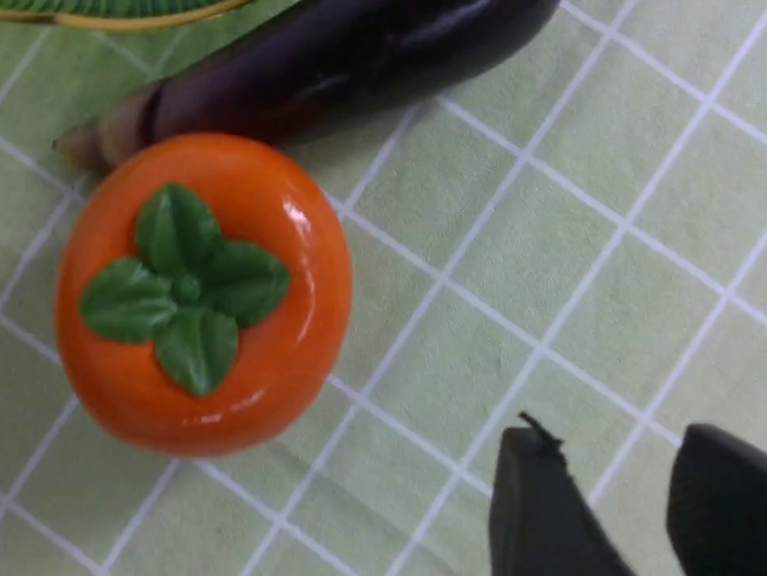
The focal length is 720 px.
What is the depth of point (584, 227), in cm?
24.1
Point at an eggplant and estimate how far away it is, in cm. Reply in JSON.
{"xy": [325, 86], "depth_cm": 20.6}
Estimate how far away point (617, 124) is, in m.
0.243
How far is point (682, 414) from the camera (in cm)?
23.5
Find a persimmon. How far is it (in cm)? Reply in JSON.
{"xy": [264, 201], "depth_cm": 17.8}
